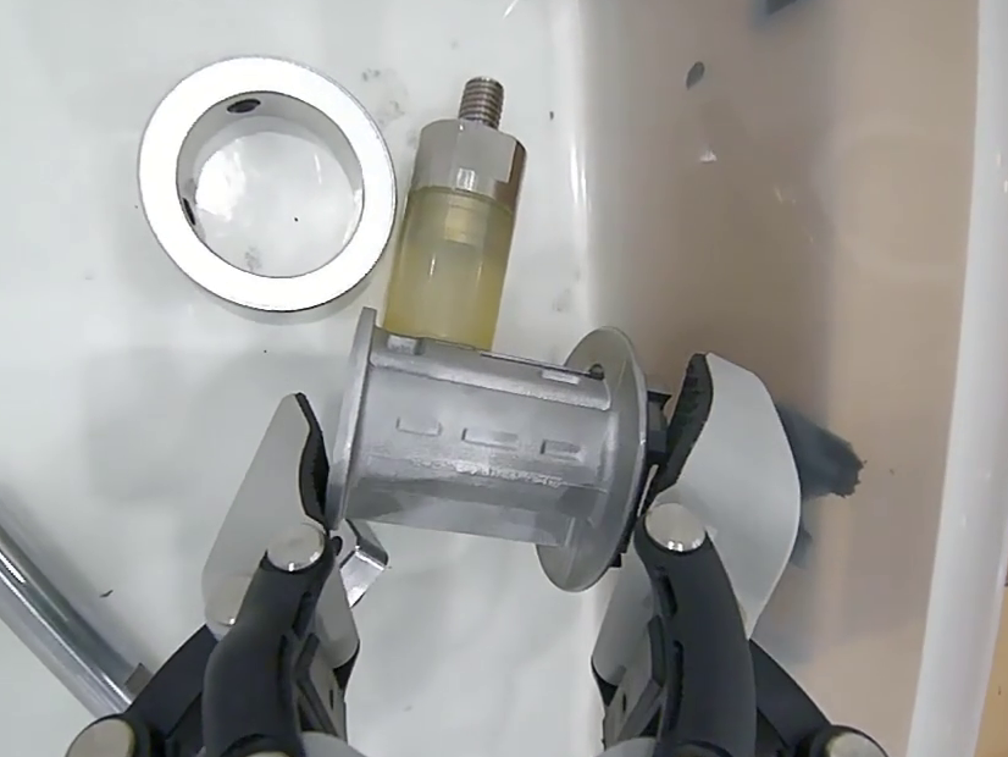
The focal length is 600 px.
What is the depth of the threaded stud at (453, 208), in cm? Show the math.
Actual size ≈ 2.3 cm
Endpoints: (407, 200), (515, 219)
Apparent size = √((515 − 407)² + (219 − 200)²) = 110 px
Depth = focal length × actual size ÷ apparent size = 600 × 2.3 ÷ 110 = 12.5 cm
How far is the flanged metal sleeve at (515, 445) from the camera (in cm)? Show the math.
Actual size ≈ 5.2 cm
Endpoints: (341, 413), (643, 469)
Apparent size = √((643 − 341)² + (469 − 413)²) = 307 px
Depth = focal length × actual size ÷ apparent size = 600 × 5.2 ÷ 307 = 10.2 cm
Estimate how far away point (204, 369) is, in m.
0.13
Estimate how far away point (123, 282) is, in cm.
12.3
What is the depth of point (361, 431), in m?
0.10
